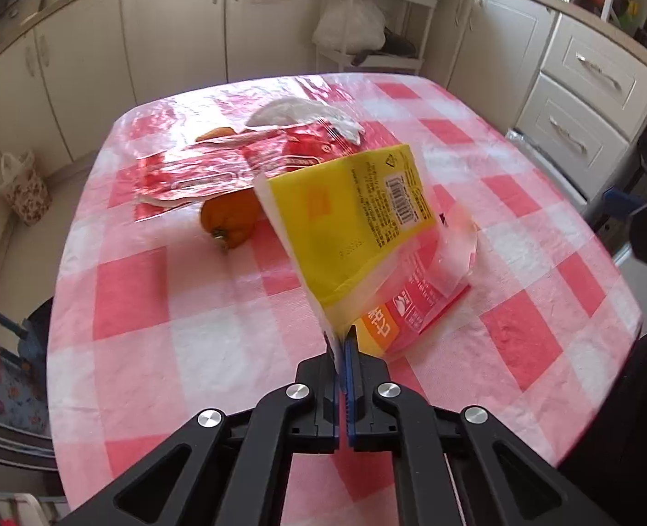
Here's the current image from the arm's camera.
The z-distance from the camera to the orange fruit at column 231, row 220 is 0.16 meters.
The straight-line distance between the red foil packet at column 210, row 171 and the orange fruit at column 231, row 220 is 0.04 meters.
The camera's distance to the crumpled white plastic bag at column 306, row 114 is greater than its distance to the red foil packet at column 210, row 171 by 0.06 meters.
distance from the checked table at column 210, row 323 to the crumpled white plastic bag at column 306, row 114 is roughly 0.19 meters
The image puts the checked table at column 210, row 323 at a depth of 0.14 meters.
